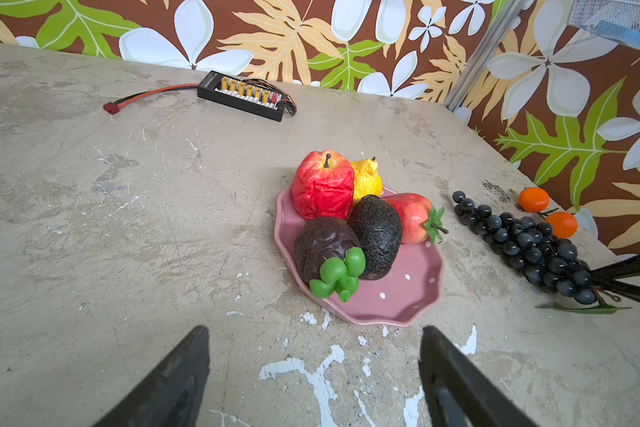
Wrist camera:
(1) Gripper aimed at the wrinkled red apple at (323,183), within 0.05 metres?
A. No
B. Yes
Solution: B
(2) how far do I still have to push forward to be even with the dark rough avocado at (376,225)
A. 0.277 metres
B. 0.150 metres
Solution: B
(3) How far ahead of the fingertips is the wrinkled red apple at (323,183), measured along the gripper's pointing direction?
A. 0.172 metres
B. 0.362 metres
Solution: A
(4) Please say whether the dark rough avocado at (376,225) lies to the right of the robot's hand.
A. No
B. Yes
Solution: B
